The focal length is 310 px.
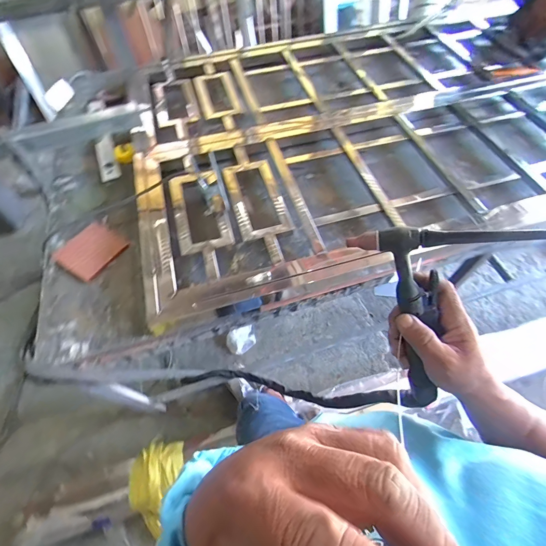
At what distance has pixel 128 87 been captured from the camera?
1.071 meters

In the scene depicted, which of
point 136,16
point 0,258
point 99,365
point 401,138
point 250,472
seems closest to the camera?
point 250,472

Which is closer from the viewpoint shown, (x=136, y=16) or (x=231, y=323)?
(x=231, y=323)

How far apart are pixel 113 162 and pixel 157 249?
0.376 meters

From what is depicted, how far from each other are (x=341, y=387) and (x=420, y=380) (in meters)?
0.870

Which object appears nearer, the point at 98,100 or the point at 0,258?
the point at 98,100

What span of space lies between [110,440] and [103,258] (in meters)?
0.841

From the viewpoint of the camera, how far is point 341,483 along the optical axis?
12.0cm

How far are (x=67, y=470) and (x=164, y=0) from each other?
2.310m

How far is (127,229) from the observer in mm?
815

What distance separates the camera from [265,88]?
1.199 meters

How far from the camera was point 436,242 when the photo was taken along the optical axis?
278mm

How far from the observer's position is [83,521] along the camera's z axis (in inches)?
36.82

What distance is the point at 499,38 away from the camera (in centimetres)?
112.5

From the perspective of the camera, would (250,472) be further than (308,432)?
No

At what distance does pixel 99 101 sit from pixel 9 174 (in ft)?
2.776

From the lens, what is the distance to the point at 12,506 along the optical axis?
104.8 centimetres

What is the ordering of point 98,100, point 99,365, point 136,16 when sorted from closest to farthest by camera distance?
point 99,365, point 98,100, point 136,16

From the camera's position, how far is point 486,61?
4.109 ft

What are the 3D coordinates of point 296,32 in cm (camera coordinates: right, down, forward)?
(15.3, -158.1, 203.5)

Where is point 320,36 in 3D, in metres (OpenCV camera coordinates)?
(0.303, -1.523, 2.000)

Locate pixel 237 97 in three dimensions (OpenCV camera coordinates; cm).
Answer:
(-12.3, -60.0, 106.2)

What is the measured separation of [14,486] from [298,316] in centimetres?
119.6
